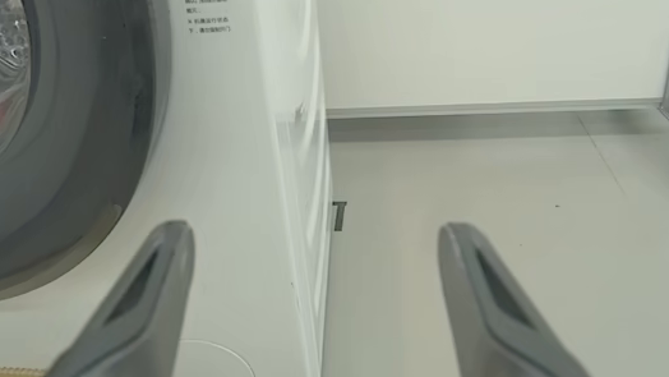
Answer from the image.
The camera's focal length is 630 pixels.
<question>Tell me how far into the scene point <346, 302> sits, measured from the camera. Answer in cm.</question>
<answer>76.7 centimetres</answer>
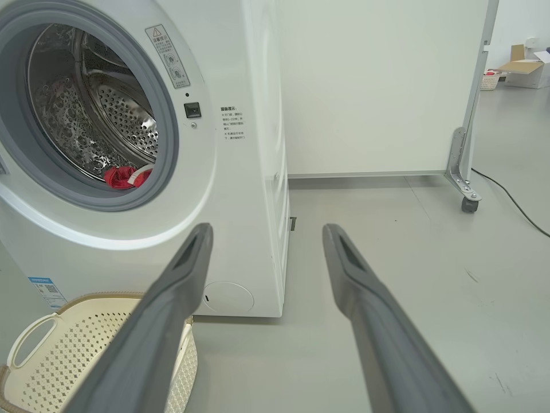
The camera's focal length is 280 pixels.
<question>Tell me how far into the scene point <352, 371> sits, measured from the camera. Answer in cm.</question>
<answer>48.1 centimetres</answer>
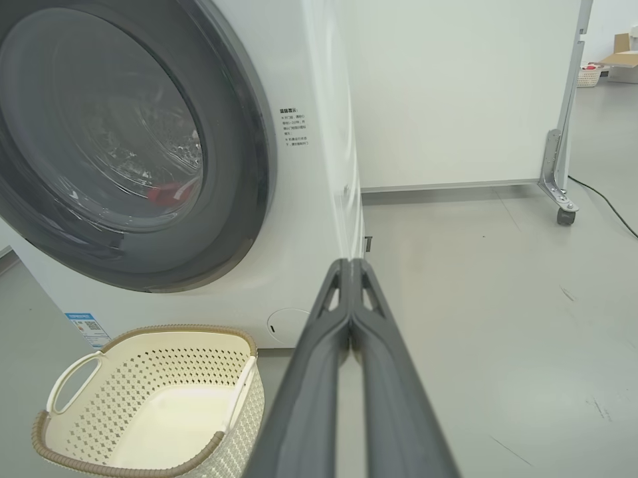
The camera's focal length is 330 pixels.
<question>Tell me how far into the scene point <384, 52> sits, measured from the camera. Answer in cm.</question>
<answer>87.6 centimetres</answer>
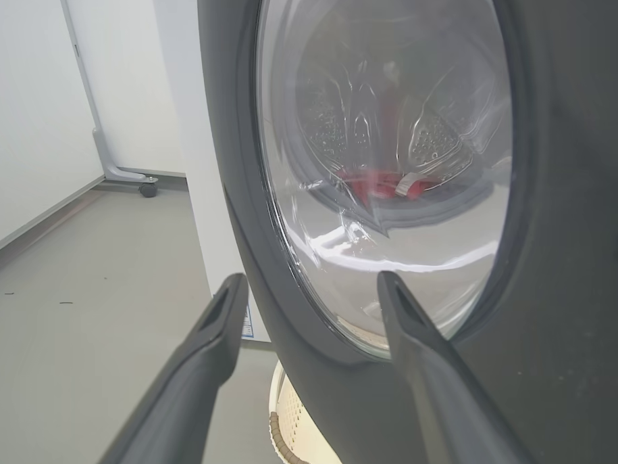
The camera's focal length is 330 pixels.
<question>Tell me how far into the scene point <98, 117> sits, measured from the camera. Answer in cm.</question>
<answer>102.9 centimetres</answer>
